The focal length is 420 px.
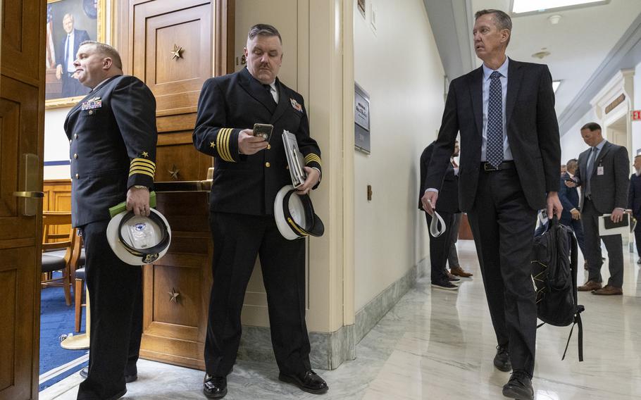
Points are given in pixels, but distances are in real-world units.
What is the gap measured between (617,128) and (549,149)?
928 centimetres

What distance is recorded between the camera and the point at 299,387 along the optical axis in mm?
1840

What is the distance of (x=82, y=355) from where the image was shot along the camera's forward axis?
2.28m

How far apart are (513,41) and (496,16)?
5992mm

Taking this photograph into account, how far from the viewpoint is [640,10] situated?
18.9ft

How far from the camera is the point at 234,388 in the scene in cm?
184

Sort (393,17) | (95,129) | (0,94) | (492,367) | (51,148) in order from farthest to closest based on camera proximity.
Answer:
(51,148) > (393,17) > (492,367) > (95,129) > (0,94)

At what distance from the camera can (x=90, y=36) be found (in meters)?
4.00

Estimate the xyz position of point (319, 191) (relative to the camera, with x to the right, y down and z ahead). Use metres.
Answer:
(-0.01, -0.04, 2.09)

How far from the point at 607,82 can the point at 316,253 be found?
974cm

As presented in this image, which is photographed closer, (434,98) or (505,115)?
(505,115)

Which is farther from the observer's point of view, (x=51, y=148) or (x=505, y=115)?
(x=51, y=148)

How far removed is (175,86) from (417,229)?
123 inches

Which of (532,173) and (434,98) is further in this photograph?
(434,98)

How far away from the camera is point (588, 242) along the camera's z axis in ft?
13.1

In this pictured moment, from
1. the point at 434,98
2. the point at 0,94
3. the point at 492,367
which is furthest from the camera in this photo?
the point at 434,98

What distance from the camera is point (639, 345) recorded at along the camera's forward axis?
7.89ft

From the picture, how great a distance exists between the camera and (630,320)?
2.92 meters

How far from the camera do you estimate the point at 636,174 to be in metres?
5.20

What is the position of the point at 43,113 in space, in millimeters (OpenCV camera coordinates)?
(-969, -302, 1467)

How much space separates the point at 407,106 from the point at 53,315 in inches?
136

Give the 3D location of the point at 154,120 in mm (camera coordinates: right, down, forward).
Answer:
(-686, -328, 1734)

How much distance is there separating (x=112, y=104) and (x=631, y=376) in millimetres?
2604
